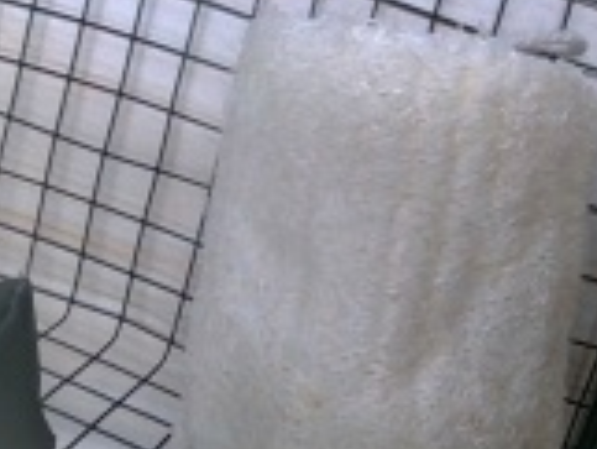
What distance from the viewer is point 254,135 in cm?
12.4

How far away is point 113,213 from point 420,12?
82 millimetres

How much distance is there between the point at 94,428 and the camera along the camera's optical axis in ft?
0.589

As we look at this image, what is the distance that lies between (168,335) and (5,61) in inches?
2.99

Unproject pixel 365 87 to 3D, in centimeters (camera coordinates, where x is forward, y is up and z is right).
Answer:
(11.4, 1.9, 0.9)

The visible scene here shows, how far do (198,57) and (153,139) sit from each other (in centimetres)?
2.1

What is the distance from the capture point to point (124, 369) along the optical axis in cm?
19.2

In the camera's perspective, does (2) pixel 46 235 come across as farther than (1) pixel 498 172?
Yes

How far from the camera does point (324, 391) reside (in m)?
0.115

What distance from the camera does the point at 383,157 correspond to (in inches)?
4.46

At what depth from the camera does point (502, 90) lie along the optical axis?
11.2 centimetres

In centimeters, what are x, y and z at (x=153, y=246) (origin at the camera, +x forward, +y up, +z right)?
(18.7, -0.5, -3.4)

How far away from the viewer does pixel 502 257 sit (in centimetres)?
11.6

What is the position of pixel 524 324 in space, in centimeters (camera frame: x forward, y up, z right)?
(11.8, -1.5, 3.3)

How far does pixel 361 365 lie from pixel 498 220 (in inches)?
1.10

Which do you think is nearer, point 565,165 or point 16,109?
point 565,165

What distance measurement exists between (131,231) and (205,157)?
25 mm

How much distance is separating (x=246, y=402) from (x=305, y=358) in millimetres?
12

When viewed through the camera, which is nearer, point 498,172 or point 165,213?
point 498,172

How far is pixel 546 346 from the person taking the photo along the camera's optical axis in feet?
0.397

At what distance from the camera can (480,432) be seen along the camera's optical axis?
0.382ft
